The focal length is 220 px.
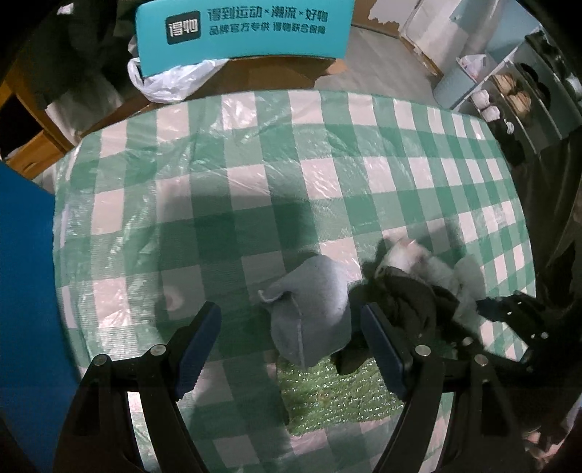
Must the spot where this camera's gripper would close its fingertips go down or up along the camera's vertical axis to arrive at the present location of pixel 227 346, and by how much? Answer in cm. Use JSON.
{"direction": "down", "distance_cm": 3.6}

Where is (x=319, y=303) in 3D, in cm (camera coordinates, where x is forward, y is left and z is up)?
(12.0, -1.6, -3.3)

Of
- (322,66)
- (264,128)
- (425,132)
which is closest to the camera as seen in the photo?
(264,128)

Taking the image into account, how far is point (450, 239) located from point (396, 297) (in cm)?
11.6

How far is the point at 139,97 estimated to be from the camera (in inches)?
16.17

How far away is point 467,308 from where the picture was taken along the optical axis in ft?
0.441

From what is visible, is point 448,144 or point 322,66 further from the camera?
point 322,66

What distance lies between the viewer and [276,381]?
0.142m

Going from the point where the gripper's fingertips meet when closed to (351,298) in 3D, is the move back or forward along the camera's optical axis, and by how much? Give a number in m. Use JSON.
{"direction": "forward", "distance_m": 0.037}

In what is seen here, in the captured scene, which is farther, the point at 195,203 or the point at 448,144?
the point at 448,144

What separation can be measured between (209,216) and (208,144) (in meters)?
0.059

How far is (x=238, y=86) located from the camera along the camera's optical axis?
32.8 cm

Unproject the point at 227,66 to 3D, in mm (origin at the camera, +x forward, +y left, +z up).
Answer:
(264, 102, 290)

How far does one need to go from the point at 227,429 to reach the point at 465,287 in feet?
0.732

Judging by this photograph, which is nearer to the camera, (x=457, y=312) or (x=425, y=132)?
(x=457, y=312)

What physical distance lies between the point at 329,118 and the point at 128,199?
0.184 meters

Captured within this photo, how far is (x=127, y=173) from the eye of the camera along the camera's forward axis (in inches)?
5.42

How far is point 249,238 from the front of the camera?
159 millimetres

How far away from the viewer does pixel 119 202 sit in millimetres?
134

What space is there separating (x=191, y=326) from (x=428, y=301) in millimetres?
154

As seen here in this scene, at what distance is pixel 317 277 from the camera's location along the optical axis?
0.417 ft

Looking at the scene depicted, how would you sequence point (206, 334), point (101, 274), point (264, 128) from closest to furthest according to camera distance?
point (206, 334), point (101, 274), point (264, 128)

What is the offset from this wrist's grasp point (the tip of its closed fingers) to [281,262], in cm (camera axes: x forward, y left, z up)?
(3.0, 0.6, 2.2)

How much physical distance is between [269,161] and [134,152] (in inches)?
4.58

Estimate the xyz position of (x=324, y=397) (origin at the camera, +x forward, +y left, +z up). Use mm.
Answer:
(135, -25, -112)

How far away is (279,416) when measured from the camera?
0.134 metres

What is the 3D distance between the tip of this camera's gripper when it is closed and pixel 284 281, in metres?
0.013
